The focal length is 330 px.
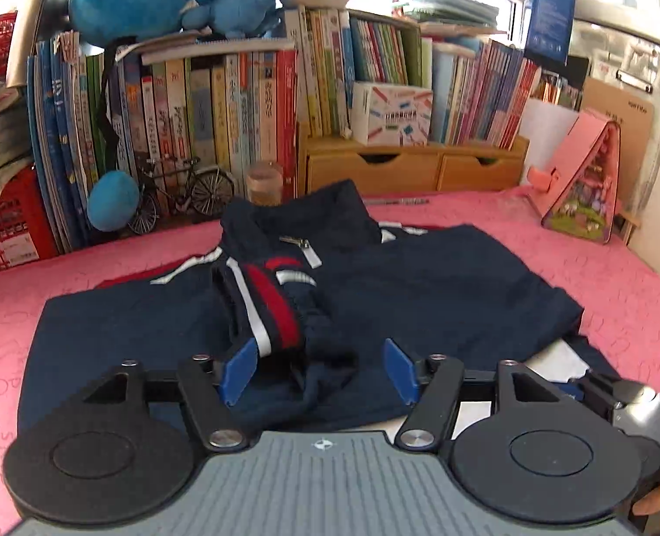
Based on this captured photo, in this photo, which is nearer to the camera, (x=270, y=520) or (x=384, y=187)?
(x=270, y=520)

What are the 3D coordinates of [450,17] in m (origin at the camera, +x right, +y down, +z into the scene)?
(0.220, -0.448, 0.431)

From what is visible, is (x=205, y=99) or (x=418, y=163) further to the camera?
(x=418, y=163)

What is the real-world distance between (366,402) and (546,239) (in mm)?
455

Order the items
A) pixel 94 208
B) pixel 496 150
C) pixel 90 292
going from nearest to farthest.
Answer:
pixel 90 292
pixel 94 208
pixel 496 150

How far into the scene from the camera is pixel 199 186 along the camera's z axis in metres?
0.411

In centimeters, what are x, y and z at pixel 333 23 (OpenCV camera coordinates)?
(0.7, -35.9, 38.3)

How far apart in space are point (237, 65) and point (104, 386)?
41.1 cm

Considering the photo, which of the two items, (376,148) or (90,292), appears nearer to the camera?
(90,292)

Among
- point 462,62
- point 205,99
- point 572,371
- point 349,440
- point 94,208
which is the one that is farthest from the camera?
point 462,62

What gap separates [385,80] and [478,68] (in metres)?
0.178

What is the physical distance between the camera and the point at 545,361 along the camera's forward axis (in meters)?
0.250

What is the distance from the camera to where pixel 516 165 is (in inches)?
22.60

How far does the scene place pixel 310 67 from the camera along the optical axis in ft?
1.364

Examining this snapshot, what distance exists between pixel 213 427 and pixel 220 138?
16.68 inches

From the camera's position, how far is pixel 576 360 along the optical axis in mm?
248

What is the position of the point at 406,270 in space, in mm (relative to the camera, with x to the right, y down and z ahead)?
(78, 2, 327)

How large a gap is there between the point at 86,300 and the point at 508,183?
2.396 feet

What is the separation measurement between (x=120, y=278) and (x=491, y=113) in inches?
26.57

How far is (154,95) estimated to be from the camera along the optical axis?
0.325 metres

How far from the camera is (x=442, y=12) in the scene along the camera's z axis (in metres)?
0.424

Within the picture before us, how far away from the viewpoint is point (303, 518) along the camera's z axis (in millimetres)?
40

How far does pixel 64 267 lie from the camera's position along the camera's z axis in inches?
12.31
